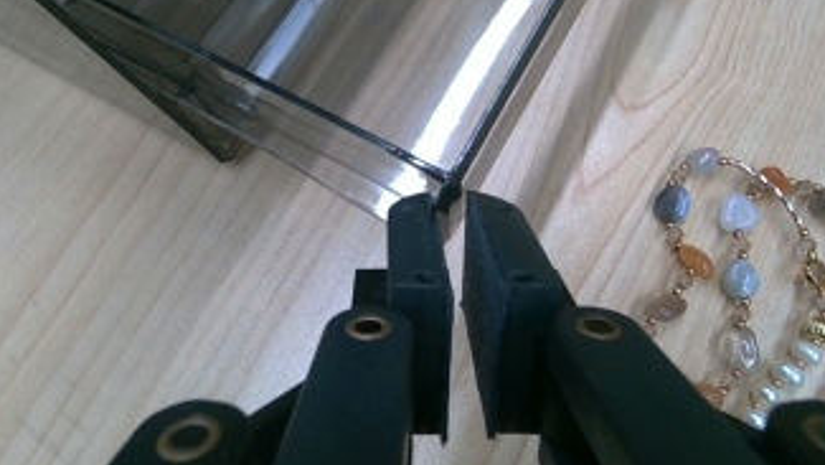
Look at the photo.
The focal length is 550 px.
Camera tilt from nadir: 17 degrees
